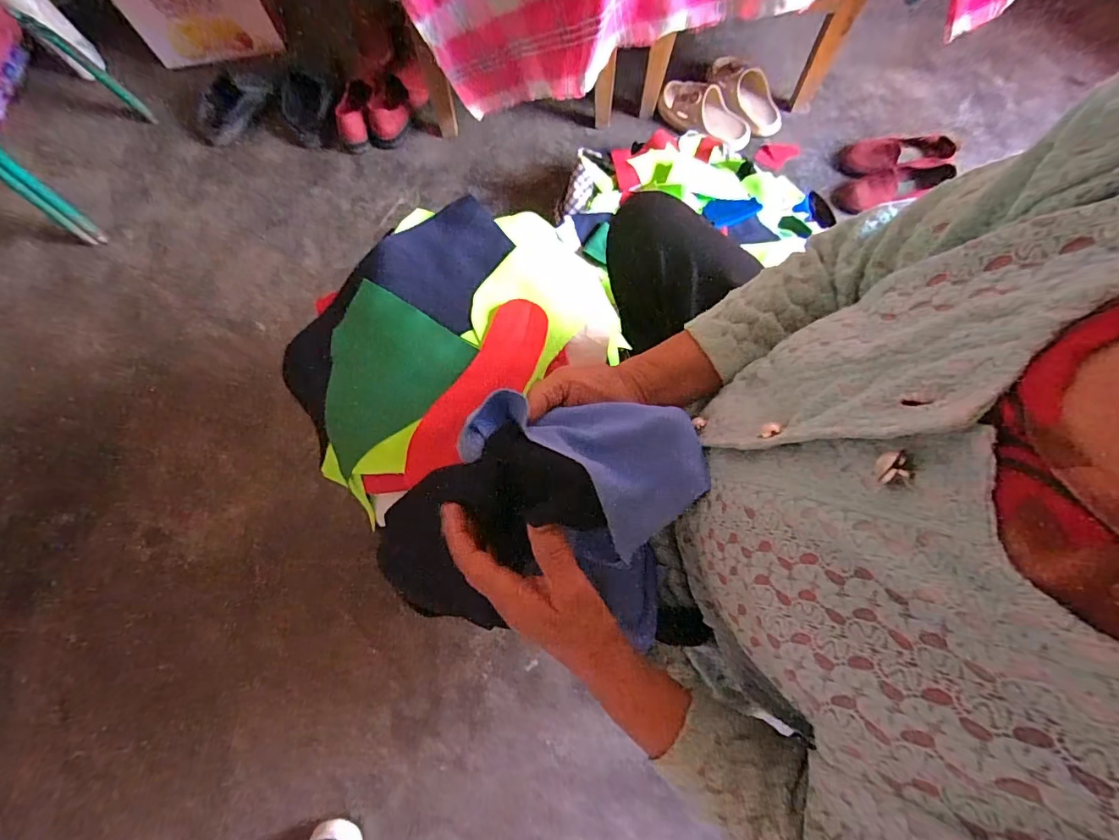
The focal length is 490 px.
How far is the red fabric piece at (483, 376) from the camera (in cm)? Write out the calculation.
Edge pixels: (537, 305), (388, 494)
Physical size parallel to the image plane: about 24.1 cm
Size in the image = sqrt((537 - 388)^2 + (494 - 305)^2) = 241 px
Distance from the camera = focal length * physical size / size in the image = 490 * 24.1 / 241 = 49.0 cm
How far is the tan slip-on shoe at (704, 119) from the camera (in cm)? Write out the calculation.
Edge pixels: (659, 98), (751, 132)
Physical size parallel to the image plane: about 21.9 cm
Size in the image = sqrt((751 - 659)^2 + (132 - 98)^2) = 98 px
Distance from the camera = focal length * physical size / size in the image = 490 * 21.9 / 98 = 109.5 cm
